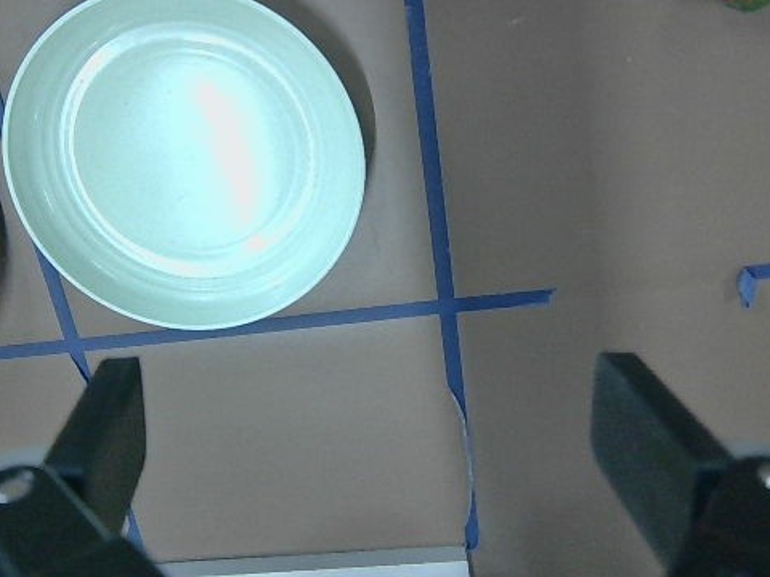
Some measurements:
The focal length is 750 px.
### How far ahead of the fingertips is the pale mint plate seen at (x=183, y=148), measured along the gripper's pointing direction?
26.4 centimeters.

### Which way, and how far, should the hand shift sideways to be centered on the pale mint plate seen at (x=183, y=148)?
8.9 centimeters left or so.

